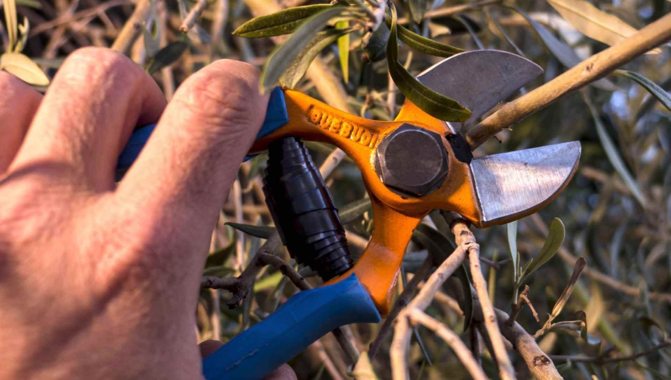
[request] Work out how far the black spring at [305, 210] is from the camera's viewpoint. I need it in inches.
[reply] Roughly 10.8 inches.
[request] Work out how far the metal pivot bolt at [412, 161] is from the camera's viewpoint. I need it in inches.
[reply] Roughly 10.9 inches.
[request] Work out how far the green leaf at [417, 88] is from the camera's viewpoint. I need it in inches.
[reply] Roughly 10.5 inches.
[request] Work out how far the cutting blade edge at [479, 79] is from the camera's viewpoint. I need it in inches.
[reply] Roughly 11.1 inches.
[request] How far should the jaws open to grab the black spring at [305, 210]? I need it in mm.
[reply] Roughly 19 millimetres.
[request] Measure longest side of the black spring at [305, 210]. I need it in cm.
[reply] I'd guess 4.5 centimetres.
